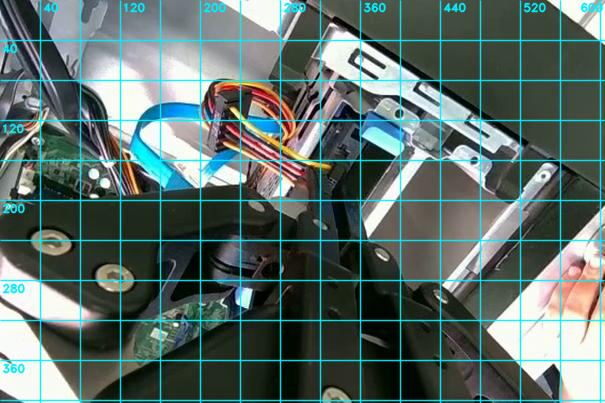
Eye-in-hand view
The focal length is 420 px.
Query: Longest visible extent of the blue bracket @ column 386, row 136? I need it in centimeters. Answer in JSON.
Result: {"result_cm": 1.7}
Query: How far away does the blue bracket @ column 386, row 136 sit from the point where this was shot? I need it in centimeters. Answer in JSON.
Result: {"result_cm": 15.1}
